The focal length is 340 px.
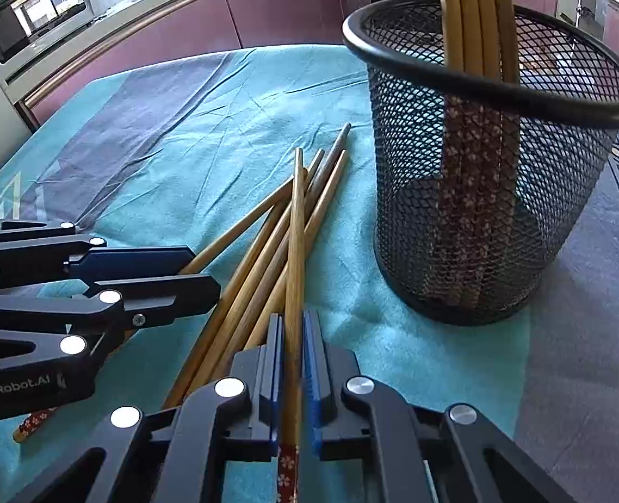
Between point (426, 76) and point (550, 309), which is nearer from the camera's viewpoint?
point (426, 76)

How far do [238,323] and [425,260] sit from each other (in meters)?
0.08

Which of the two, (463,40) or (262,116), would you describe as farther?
(262,116)

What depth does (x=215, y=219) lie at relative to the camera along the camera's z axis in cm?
17.7

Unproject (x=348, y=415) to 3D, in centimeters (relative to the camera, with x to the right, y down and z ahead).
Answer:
(1.0, 4.1, 7.6)

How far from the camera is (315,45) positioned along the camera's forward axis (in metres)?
0.27

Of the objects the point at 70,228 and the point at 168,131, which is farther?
the point at 168,131

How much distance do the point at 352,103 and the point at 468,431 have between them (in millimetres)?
214

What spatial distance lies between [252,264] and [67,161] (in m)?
0.26

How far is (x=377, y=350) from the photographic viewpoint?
4.84 inches

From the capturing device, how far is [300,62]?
0.855 ft

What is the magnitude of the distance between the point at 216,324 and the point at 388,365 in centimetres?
7.3

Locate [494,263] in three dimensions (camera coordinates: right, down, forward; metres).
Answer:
(0.059, 0.004, 0.094)

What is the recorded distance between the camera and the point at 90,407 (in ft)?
0.40

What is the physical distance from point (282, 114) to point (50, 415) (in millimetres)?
242

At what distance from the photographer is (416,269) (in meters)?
0.12

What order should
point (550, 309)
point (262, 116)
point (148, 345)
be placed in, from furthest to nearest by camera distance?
point (262, 116) > point (148, 345) > point (550, 309)

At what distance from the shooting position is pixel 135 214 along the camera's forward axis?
19.3cm

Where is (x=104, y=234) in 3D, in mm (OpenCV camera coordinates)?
(-133, -10, 188)

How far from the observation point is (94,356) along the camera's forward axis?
3.17 inches

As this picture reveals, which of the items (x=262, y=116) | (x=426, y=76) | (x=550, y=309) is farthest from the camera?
(x=262, y=116)

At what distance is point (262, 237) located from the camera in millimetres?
159

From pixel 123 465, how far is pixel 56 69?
2.558 ft
